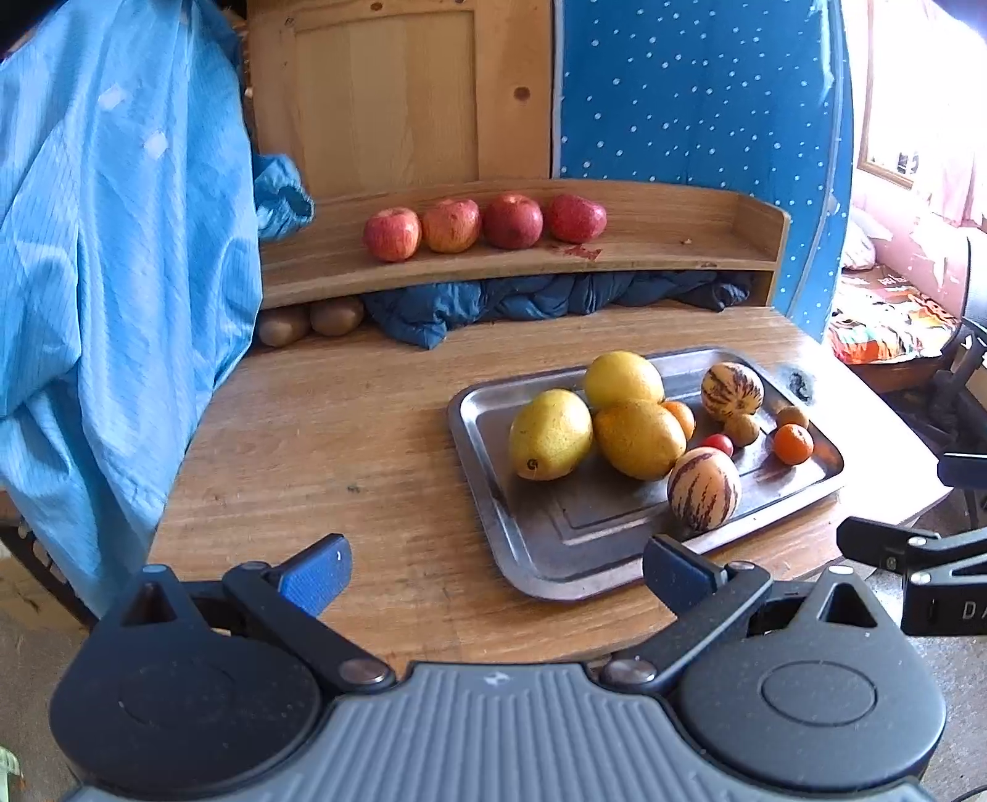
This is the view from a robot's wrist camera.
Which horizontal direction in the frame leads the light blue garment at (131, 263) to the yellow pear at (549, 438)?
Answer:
right
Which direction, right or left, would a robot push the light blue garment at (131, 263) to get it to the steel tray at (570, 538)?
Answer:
right
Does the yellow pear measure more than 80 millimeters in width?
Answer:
no
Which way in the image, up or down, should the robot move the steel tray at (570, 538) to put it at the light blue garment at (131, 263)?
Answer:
up
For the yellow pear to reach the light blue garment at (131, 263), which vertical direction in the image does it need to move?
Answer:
up
